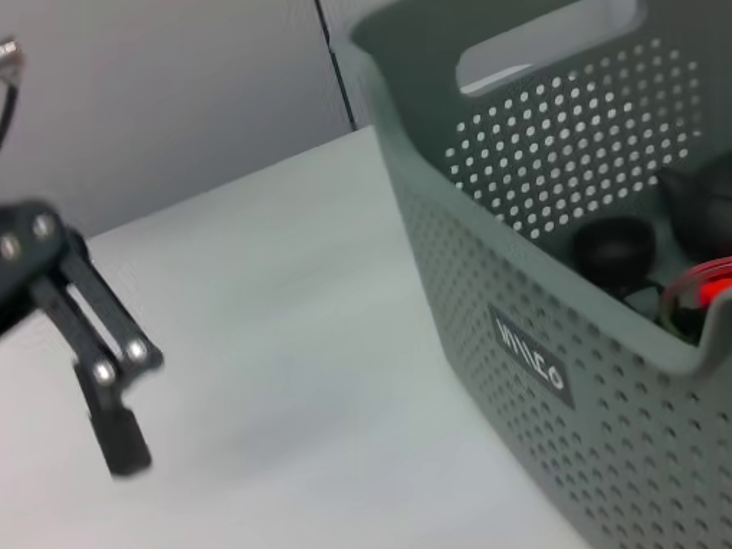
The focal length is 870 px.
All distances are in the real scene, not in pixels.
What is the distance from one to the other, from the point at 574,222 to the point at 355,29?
0.616 feet

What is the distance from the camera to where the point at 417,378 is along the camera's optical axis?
1.582 ft

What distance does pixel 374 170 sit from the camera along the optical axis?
71.6cm

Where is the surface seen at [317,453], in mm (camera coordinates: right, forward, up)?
(-26, 455, -94)

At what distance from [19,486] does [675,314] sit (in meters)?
0.370

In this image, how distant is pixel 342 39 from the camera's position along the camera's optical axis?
39.5 cm

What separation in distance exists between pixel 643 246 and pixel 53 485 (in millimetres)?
358

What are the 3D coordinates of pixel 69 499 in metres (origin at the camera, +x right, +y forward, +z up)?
(-0.162, 0.482, -0.124)

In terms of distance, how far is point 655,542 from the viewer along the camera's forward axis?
28.9cm

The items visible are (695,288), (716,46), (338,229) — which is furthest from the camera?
(338,229)

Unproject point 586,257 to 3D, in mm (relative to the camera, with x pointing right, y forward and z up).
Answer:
(127, 502, 10)

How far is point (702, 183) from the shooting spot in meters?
0.480

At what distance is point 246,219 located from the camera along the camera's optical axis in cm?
70.8

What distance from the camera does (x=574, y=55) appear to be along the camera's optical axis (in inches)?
18.61

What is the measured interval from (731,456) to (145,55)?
0.777 metres

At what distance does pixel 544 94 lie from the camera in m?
0.475

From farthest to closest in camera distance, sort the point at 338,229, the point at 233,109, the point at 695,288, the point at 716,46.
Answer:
1. the point at 233,109
2. the point at 338,229
3. the point at 716,46
4. the point at 695,288

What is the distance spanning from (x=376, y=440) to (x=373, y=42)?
20.0 cm

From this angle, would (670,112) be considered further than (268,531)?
Yes

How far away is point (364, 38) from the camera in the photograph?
1.350 feet

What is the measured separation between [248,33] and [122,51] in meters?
0.126

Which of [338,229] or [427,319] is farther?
[338,229]
